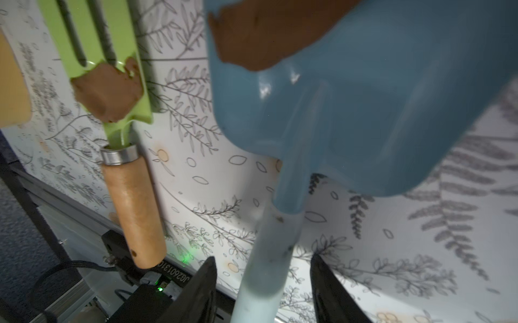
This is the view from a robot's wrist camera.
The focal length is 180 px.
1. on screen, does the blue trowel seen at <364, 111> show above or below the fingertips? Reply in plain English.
The blue trowel seen at <364, 111> appears above the fingertips in the image.
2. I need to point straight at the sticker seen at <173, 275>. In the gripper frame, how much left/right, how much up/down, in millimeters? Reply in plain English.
Aligning the claw with the sticker seen at <173, 275> in the gripper's frame takes 84 millimeters to the left and 75 millimeters down.
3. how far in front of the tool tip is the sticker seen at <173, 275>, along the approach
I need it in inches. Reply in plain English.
In the pointing direction, the distance still to close between the jaws and the sticker seen at <173, 275> is 1.7 inches.
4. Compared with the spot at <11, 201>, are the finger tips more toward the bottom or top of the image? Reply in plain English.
The finger tips are closer to the bottom edge than the spot at <11, 201>.
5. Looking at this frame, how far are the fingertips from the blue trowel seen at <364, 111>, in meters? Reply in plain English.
The gap from the gripper tips to the blue trowel seen at <364, 111> is around 0.082 meters.
